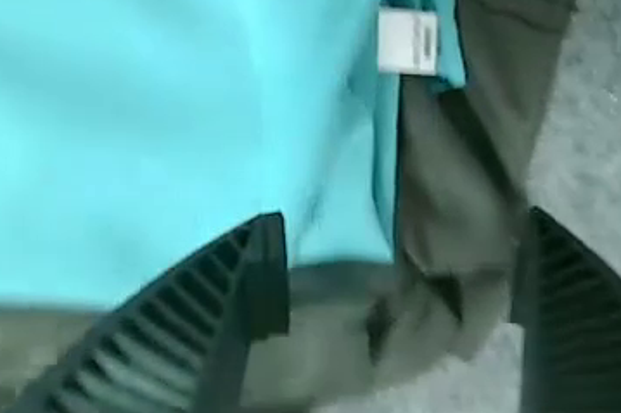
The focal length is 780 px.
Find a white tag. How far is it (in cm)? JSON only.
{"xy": [409, 31], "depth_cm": 16.4}
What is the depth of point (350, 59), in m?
0.151
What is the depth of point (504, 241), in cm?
17.6
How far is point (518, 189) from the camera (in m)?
0.186
